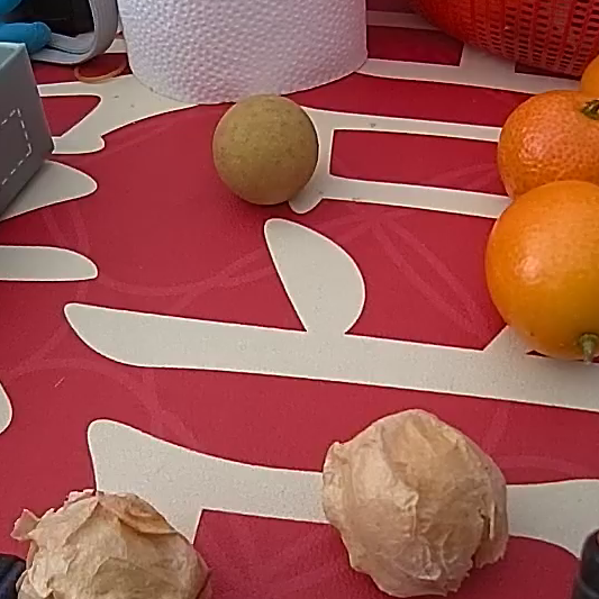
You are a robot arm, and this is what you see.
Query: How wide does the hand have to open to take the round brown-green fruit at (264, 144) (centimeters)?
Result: From the image, the width of the round brown-green fruit at (264, 144) is estimated at 2.5 centimeters.
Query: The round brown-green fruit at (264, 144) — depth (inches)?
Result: The distance between the lens and the round brown-green fruit at (264, 144) is 6.0 inches.
